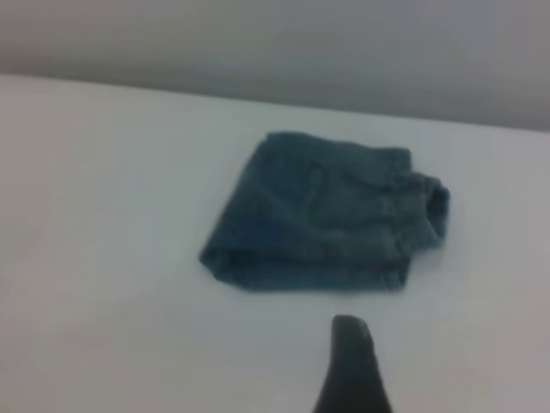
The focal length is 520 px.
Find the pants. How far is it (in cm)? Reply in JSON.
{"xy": [327, 215], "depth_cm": 64.4}
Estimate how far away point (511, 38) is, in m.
0.759
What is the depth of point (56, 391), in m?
0.529
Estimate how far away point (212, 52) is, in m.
0.894
